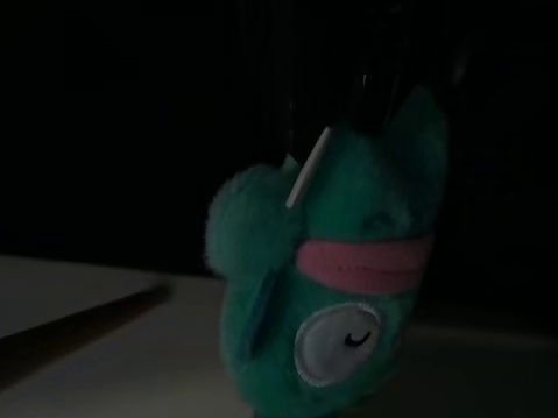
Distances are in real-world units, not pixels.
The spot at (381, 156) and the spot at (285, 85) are 2 centimeters apart.
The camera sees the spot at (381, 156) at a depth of 9 centimeters.
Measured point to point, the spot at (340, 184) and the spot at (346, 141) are 1 centimeter apart.
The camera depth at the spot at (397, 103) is 8 centimeters.
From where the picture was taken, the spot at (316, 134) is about 9 centimeters away.
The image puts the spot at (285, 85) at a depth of 8 centimeters.
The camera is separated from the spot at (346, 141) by 8 centimeters.
